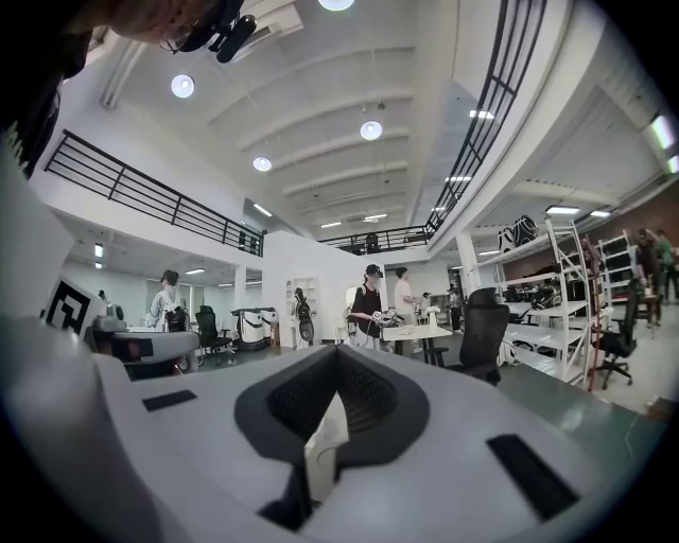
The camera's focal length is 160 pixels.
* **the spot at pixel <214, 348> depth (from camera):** 252cm.
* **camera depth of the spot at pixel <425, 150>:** 351cm.
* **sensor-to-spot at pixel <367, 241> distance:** 596cm.
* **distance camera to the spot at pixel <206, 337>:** 239cm.
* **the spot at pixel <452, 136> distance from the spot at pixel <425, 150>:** 88cm.
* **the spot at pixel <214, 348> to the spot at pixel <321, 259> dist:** 345cm.
